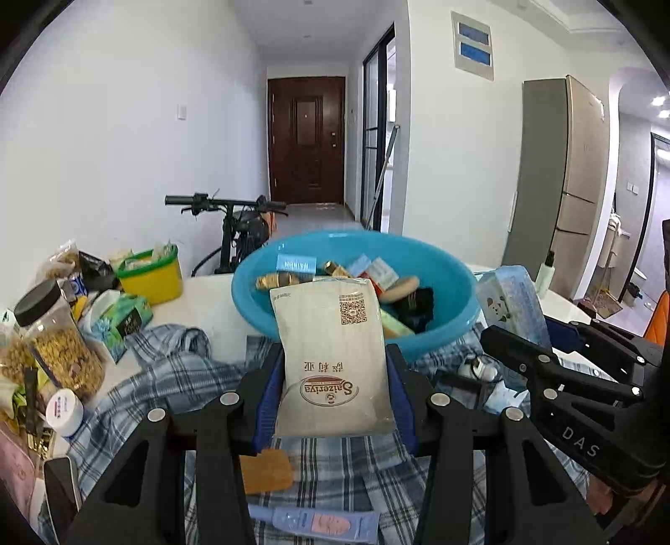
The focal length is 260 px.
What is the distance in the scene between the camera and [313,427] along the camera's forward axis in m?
0.10

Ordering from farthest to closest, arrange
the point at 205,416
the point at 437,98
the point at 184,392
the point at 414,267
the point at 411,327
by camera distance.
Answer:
1. the point at 437,98
2. the point at 414,267
3. the point at 411,327
4. the point at 184,392
5. the point at 205,416

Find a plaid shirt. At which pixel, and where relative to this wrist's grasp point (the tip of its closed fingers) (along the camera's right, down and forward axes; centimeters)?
(168, 377), offset (-18.6, 7.1, 9.9)

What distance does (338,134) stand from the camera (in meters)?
3.57

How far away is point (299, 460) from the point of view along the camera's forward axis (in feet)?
0.68

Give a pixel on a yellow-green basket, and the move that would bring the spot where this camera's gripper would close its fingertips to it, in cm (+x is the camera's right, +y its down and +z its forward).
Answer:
[153, 273], offset (-34.1, -5.4, 26.7)

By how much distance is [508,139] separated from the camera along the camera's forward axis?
1.32 metres

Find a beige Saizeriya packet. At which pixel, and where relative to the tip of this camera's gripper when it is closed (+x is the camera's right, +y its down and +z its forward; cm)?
[335, 356], offset (0.1, -0.4, -2.4)

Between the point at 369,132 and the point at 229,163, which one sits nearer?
the point at 229,163

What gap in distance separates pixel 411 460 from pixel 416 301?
0.25 meters

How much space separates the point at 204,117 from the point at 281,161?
2.65 m

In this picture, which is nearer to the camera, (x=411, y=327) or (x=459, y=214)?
(x=411, y=327)

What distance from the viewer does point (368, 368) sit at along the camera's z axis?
0.11 metres

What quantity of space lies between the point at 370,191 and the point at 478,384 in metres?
2.88

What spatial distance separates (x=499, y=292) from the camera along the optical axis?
130 millimetres

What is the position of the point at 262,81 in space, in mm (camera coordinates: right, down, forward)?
(-1008, -2819, 2678)

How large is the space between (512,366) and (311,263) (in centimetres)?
29.2

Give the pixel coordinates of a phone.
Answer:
(63, 491)

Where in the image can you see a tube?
(318, 524)

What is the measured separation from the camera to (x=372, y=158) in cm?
261.0

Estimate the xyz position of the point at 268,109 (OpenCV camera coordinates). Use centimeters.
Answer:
(-103.5, -270.2, 324.0)

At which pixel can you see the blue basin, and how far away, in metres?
(452, 268), 0.381 metres

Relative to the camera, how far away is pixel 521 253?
157.2 cm
